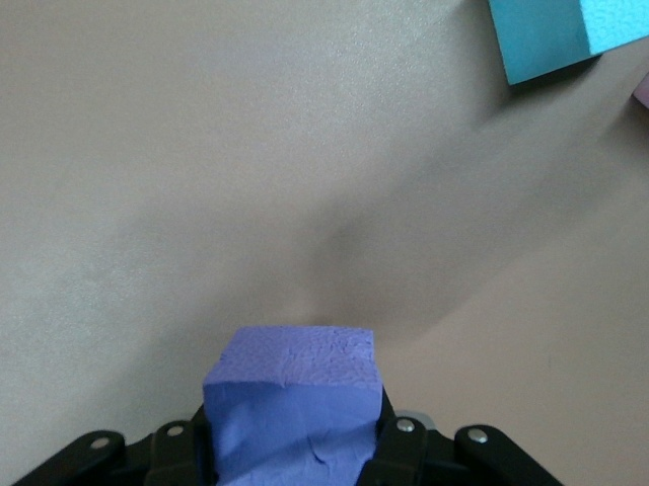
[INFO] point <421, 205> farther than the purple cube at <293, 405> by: 11.3 cm
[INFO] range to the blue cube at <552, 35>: 17.0 cm
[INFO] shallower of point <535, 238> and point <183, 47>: point <183, 47>
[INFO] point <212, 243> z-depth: 22.3 cm
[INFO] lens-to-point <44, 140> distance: 20.6 cm
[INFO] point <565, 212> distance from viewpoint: 23.5 cm
